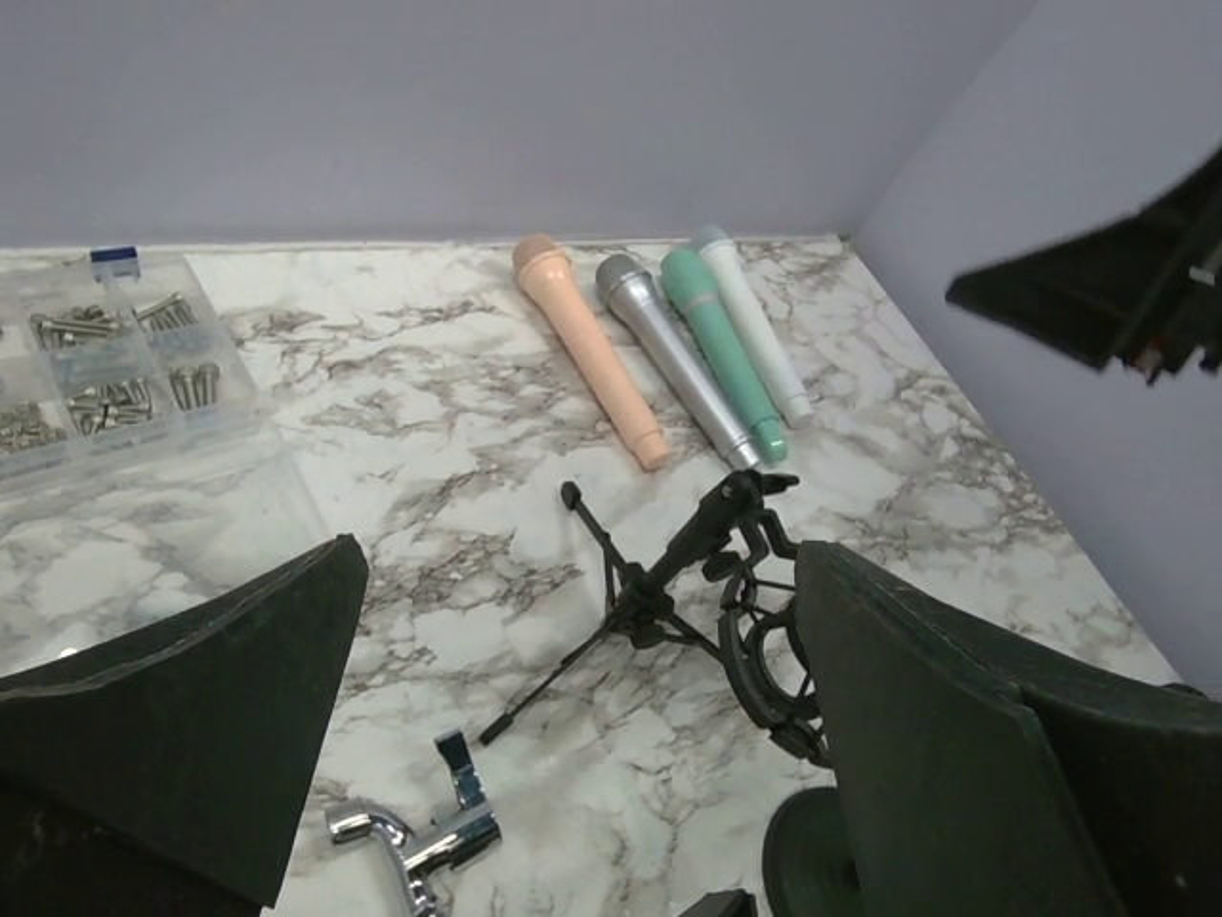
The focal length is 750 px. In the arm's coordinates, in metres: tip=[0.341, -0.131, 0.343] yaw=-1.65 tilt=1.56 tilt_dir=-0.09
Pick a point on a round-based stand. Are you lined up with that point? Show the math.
Round-based stand: at (808, 858)
Going straight down, the gripper lands at: (371, 869)
Gap right in the picture ≈ 0.260 m
Gap up in the picture ≈ 0.022 m
Picture right, in the arm's axes = (cos(yaw), sin(yaw)) = (cos(-1.65), sin(-1.65)) = (-0.079, -0.997)
Picture up, in the arm's axes = (-sin(yaw), cos(yaw)) = (0.997, -0.079)
Move = gap right · picture right + gap up · picture up = 0.260 · (-0.079, -0.997) + 0.022 · (0.997, -0.079) = (0.001, -0.261) m
Goal = tip + move = (0.341, -0.131) + (0.001, -0.261) = (0.342, -0.392) m
Distance to move = √(0.001² + (-0.261)²) = 0.261 m
Lined up (within 0.02 m)? 0.261 ≥ 0.02, so no
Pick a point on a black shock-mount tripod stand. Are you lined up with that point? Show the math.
Black shock-mount tripod stand: at (642, 616)
Going straight down, the gripper lands at: (371, 869)
Gap right in the picture ≈ 0.128 m
Gap up in the picture ≈ 0.138 m
Picture right, in the arm's axes = (cos(yaw), sin(yaw)) = (cos(-1.65), sin(-1.65)) = (-0.079, -0.997)
Picture up, in the arm's axes = (-sin(yaw), cos(yaw)) = (0.997, -0.079)
Move = gap right · picture right + gap up · picture up = 0.128 · (-0.079, -0.997) + 0.138 · (0.997, -0.079) = (0.127, -0.139) m
Goal = tip + move = (0.341, -0.131) + (0.127, -0.139) = (0.468, -0.270) m
Distance to move = √(0.127² + (-0.139)²) = 0.188 m
Lined up (within 0.02 m)? 0.188 ≥ 0.02, so no
